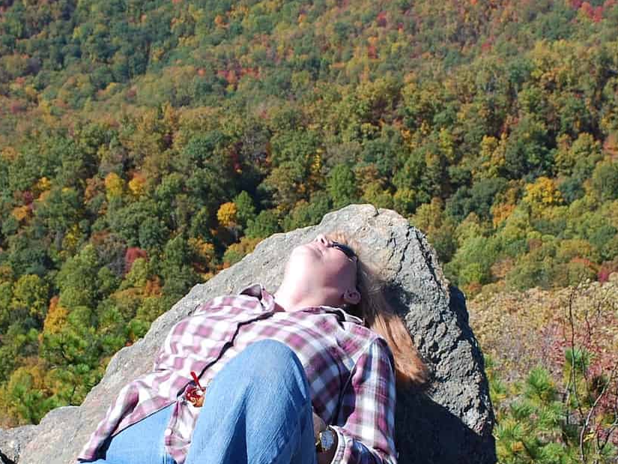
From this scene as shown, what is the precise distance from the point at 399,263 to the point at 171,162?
44.9 metres

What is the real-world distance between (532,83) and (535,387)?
5152cm

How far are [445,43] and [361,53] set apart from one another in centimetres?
763

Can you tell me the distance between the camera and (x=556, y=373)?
9130 millimetres

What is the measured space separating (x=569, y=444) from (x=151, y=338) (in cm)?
219

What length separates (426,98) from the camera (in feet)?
173

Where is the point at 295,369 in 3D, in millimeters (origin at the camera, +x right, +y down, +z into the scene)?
(-39, 397, 2455)

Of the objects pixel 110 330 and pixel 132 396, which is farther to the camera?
pixel 110 330

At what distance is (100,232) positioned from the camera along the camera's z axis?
45151mm

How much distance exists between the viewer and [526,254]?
31779 mm

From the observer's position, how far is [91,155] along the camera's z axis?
49903 millimetres

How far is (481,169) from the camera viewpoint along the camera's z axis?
47962mm

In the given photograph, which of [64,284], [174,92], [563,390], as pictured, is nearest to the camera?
[563,390]

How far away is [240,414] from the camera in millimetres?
2291

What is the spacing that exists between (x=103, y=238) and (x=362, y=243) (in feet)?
137

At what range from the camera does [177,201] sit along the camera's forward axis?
4564 cm

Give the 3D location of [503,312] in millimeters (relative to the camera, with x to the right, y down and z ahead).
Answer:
(3607, 1500, 16008)

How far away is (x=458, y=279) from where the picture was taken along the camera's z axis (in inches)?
1205

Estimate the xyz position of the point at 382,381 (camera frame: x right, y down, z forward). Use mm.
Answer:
(254, 516, 2952)

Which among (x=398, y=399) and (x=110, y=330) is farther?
(x=110, y=330)

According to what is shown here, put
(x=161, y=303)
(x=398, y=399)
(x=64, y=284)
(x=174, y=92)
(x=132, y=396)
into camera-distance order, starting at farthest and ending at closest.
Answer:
(x=174, y=92) > (x=64, y=284) > (x=161, y=303) > (x=398, y=399) > (x=132, y=396)

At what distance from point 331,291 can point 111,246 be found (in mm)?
41425

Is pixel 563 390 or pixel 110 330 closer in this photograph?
pixel 563 390
